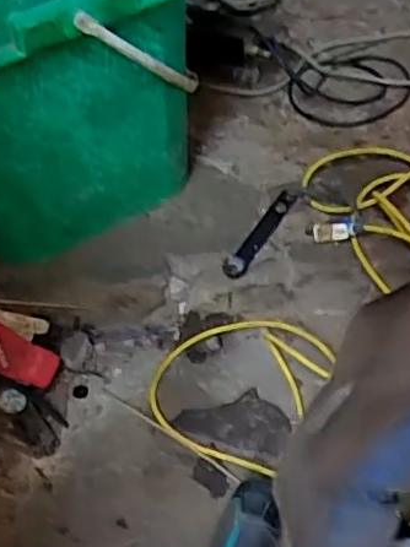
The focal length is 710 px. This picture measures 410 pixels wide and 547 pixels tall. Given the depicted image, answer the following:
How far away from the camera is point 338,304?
2.700ft

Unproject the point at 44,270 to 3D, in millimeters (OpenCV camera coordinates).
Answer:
(-172, 0, 784)

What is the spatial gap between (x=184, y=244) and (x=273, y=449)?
25.0 centimetres

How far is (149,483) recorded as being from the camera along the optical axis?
2.274 ft

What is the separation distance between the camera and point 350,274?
0.801 meters

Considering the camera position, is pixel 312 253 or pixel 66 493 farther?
pixel 312 253

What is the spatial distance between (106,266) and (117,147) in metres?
0.124

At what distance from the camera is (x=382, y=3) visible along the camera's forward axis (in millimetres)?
1014

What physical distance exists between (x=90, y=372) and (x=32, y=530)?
0.593 feet

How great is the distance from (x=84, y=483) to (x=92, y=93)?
0.369 meters

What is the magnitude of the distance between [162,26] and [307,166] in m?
0.288

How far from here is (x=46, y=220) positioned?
2.460ft

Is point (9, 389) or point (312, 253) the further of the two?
point (312, 253)

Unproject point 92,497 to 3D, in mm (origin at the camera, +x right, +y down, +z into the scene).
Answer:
(-112, 222, 685)

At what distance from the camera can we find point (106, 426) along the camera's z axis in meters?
0.736

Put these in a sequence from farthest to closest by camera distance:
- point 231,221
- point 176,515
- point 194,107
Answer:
point 194,107 > point 231,221 > point 176,515

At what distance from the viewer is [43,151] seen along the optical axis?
0.687m

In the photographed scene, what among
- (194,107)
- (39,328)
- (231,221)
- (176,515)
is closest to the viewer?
(176,515)

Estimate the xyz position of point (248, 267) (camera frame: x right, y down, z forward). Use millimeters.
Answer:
(48, -3, 789)

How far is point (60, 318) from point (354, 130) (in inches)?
17.24

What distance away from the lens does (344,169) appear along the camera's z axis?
0.878m

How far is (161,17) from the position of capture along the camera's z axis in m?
0.661

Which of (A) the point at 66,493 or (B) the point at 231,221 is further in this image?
(B) the point at 231,221
